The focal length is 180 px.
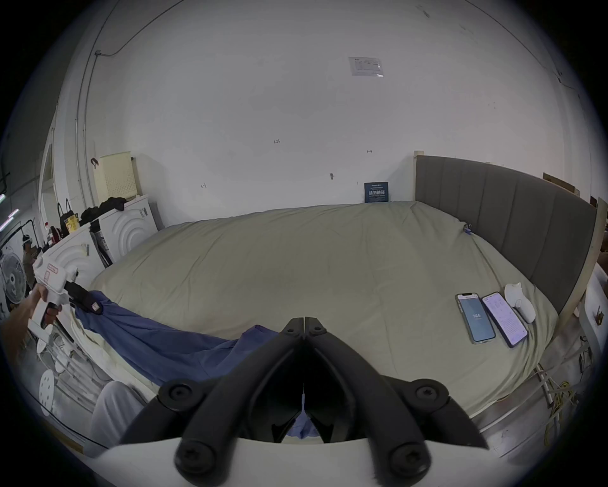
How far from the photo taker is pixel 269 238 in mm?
764

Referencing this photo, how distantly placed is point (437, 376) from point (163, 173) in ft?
6.502

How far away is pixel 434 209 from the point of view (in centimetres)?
77.0

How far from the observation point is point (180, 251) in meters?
0.756

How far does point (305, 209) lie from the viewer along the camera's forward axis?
43.49 inches

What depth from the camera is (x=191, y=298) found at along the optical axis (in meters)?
0.450

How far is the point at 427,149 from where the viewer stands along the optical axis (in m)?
0.985

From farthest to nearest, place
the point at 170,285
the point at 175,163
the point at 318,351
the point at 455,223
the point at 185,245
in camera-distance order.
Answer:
the point at 175,163
the point at 185,245
the point at 455,223
the point at 170,285
the point at 318,351

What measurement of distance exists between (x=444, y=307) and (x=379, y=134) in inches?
44.12

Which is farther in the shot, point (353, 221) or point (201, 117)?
point (201, 117)

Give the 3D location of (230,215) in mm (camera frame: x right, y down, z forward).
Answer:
(-583, -225, 1333)

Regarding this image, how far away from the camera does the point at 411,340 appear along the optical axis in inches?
10.85

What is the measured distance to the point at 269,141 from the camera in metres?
1.078

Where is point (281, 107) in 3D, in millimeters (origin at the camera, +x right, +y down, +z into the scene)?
(-154, -902, 963)

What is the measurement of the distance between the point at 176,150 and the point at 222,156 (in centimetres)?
46.9

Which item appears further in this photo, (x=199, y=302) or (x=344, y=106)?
(x=344, y=106)

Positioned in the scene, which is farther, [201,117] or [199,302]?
[201,117]

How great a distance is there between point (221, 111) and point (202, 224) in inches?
33.14

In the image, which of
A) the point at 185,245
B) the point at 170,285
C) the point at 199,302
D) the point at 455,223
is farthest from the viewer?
the point at 185,245

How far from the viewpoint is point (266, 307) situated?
16.00 inches

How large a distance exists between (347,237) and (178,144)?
148.6 centimetres

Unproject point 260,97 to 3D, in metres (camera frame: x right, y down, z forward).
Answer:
(-0.297, -0.986, 0.935)

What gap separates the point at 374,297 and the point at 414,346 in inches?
6.02
